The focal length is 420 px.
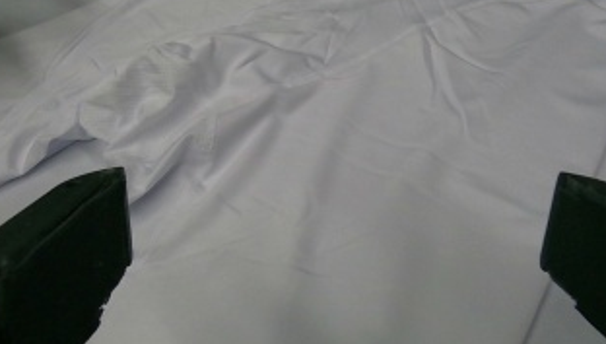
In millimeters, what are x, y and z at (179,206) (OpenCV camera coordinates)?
(-59, 17, 200)

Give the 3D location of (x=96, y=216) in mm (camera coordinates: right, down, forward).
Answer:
(-37, 8, 74)

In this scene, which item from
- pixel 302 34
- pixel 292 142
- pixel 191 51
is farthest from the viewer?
pixel 302 34

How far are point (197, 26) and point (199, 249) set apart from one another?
198 mm

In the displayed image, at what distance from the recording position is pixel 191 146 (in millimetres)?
217

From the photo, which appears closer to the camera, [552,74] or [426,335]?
[426,335]

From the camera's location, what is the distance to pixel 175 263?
184mm

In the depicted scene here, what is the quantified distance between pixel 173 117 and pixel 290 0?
14.9 centimetres

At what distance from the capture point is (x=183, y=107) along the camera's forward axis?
22.8cm

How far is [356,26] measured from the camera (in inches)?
10.76

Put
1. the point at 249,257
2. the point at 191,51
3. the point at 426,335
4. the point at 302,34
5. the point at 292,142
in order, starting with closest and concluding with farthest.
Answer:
the point at 426,335
the point at 249,257
the point at 292,142
the point at 191,51
the point at 302,34

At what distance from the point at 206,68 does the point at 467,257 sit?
0.561 feet

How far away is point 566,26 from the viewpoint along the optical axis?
0.245 metres

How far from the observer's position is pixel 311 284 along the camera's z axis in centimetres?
16.8

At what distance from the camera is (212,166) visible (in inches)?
8.29

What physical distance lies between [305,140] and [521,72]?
122 mm

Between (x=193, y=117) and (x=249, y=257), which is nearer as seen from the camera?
(x=249, y=257)

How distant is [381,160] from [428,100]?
48 millimetres

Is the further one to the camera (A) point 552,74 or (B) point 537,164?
(A) point 552,74

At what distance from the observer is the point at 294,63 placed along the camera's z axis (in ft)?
0.835

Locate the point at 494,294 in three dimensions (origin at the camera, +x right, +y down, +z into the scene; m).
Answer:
(0.069, 0.044, 0.155)

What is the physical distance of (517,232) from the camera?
0.169 metres
